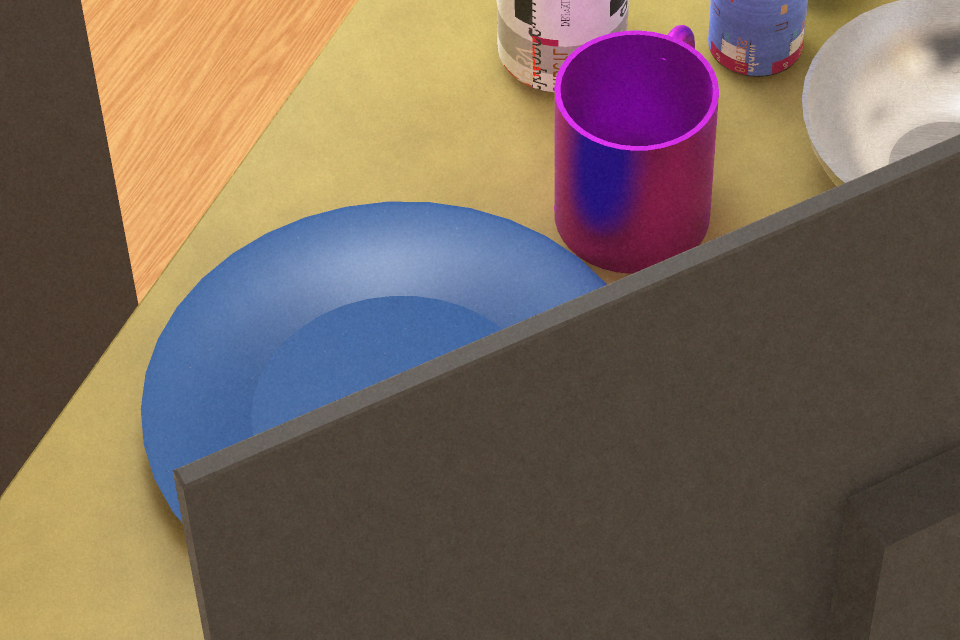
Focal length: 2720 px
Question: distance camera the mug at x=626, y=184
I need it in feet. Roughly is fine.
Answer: ~4 feet.

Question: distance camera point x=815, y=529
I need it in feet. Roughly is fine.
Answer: ~3 feet.

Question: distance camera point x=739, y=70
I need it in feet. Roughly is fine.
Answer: ~5 feet.

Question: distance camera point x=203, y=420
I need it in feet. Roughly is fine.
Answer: ~4 feet.

